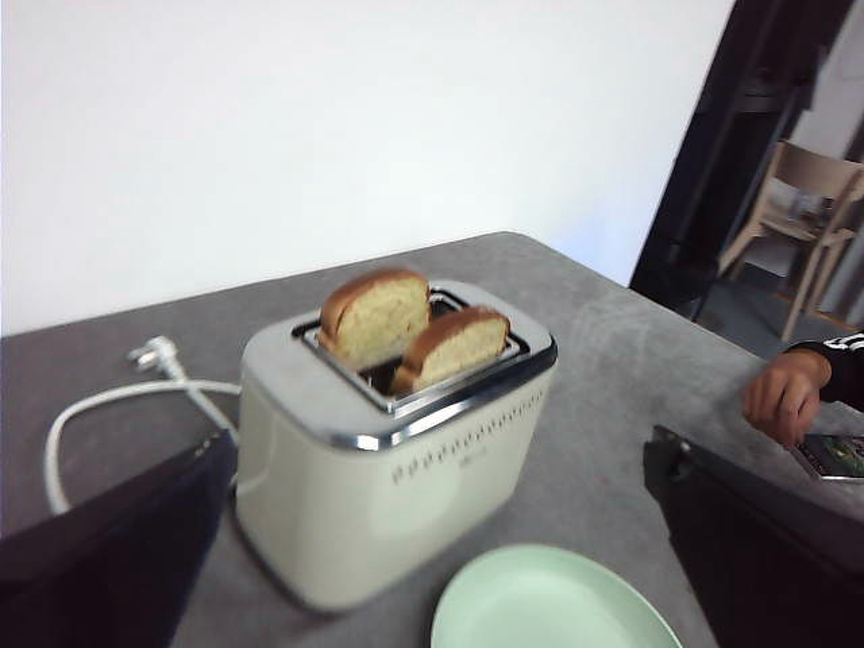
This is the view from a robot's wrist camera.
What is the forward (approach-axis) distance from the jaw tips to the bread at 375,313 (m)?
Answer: 0.334 m
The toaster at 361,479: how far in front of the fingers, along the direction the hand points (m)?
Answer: 0.219 m
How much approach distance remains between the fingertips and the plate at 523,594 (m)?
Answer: 0.279 m
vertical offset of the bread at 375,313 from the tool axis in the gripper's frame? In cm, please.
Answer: 8.7 cm down
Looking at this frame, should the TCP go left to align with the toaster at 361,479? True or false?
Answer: true
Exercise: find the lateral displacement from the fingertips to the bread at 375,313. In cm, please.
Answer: 5.1 cm to the left
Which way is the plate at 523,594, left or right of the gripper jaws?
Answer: right
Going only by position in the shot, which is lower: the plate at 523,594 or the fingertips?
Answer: the plate at 523,594
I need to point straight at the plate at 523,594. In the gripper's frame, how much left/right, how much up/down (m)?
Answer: 0.066 m to the right and 0.311 m down
